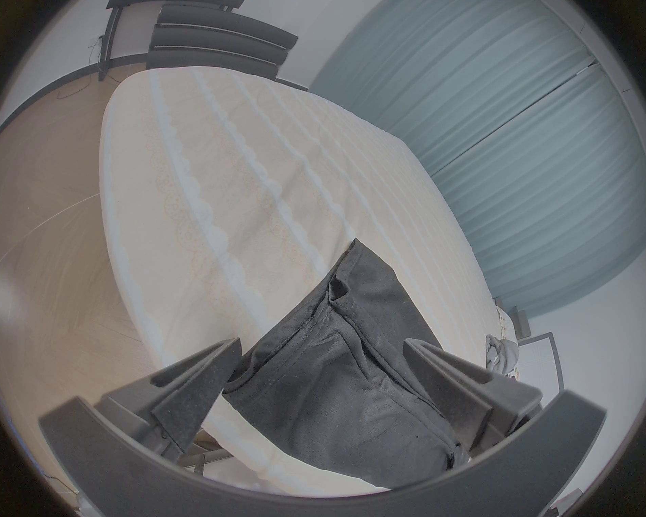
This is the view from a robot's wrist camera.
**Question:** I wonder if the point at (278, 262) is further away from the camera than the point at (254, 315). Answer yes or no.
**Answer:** yes

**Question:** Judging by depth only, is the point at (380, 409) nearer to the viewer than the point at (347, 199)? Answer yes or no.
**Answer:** yes

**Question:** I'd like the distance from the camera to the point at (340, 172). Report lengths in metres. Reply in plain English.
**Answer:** 0.284 metres or so.

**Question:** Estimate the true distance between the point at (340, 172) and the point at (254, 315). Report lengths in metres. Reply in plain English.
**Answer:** 0.261 metres or so.

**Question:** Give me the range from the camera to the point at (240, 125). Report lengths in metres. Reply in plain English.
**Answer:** The camera is 0.190 metres from the point at (240, 125).

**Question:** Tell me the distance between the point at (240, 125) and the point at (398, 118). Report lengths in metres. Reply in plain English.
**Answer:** My estimate is 1.637 metres.

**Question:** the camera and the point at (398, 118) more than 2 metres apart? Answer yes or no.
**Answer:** no

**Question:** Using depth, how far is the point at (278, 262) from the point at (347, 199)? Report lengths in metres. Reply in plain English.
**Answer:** Estimated: 0.161 metres.

